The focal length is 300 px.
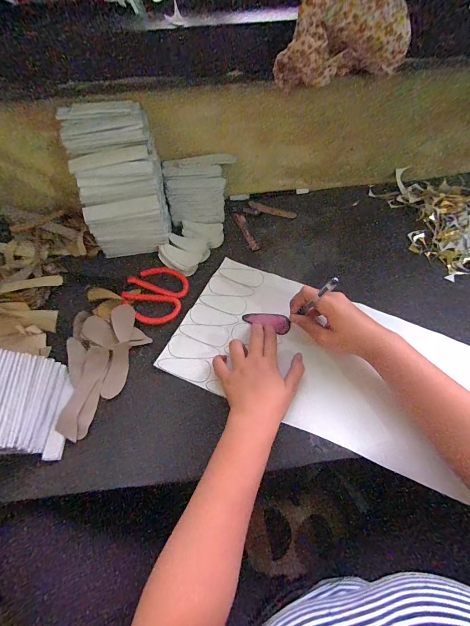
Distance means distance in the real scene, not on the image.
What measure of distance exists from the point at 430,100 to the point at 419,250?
0.232 m

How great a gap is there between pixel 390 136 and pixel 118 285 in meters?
0.511

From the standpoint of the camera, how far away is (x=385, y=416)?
37.2 centimetres

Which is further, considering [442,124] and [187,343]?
[442,124]

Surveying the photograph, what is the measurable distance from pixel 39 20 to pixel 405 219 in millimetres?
578

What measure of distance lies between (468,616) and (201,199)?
54.4cm

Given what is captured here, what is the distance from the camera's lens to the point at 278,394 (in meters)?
0.363

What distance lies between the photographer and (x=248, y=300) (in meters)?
0.463

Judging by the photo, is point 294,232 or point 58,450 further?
point 294,232

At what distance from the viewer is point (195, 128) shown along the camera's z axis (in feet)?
1.489

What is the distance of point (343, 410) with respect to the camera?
387mm

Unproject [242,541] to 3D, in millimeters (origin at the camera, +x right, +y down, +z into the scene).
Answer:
(7, 227, 296)

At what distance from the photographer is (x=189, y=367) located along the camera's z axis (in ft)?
1.348

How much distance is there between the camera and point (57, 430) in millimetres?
369

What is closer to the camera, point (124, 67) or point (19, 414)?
point (19, 414)

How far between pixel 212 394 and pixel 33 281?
1.078ft

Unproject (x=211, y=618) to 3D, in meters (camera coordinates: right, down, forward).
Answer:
(-0.021, 0.269, 0.262)

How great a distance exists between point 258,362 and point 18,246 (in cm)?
43.1

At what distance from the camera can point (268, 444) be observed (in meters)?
0.336

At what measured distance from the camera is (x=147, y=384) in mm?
401

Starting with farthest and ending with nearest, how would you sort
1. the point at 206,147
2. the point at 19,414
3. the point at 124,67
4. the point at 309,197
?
1. the point at 309,197
2. the point at 206,147
3. the point at 124,67
4. the point at 19,414

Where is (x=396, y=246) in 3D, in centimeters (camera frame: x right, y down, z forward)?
(27.4, -11.2, 50.5)

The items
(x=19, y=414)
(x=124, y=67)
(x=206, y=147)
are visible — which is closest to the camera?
(x=19, y=414)
